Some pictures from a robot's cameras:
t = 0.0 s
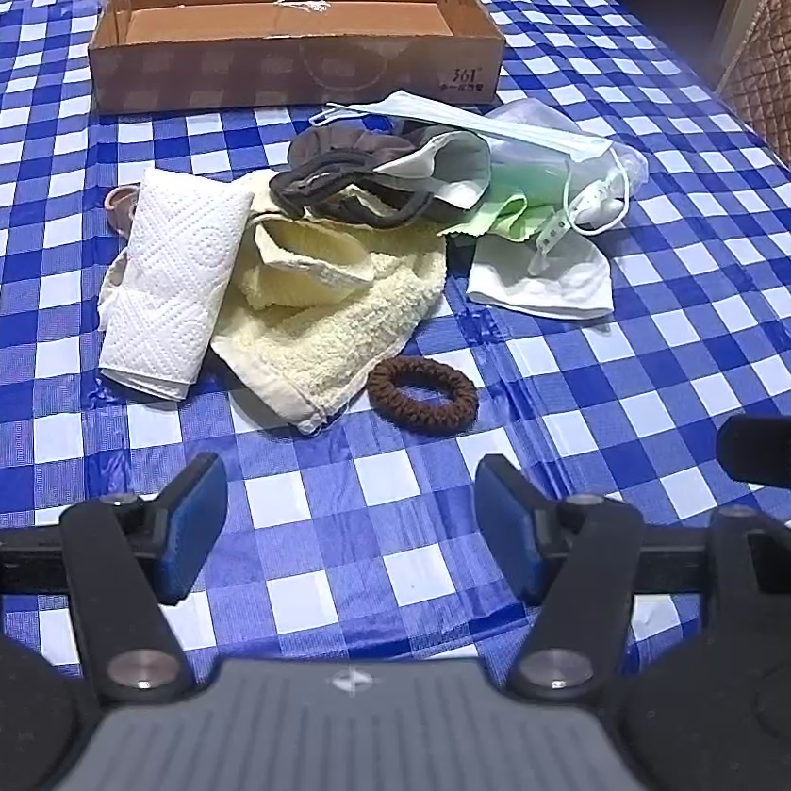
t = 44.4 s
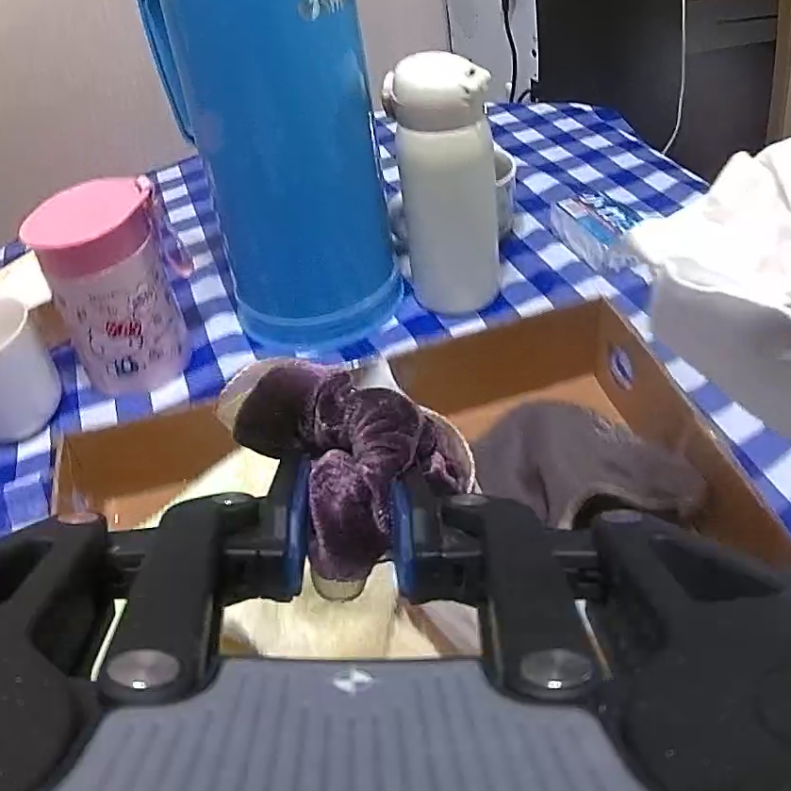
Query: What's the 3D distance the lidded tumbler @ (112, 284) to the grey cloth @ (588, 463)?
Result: 31.7 cm
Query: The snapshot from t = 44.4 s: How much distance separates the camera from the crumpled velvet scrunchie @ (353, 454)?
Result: 14.8 cm
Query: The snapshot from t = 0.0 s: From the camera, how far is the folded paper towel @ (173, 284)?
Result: 36.1 cm
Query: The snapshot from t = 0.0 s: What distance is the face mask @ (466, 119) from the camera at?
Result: 43.1 cm
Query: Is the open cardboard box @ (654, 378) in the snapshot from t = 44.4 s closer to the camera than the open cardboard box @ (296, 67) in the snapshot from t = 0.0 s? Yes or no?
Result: yes
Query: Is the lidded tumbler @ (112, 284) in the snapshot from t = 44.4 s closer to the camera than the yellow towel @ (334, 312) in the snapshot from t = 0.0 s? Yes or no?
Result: no
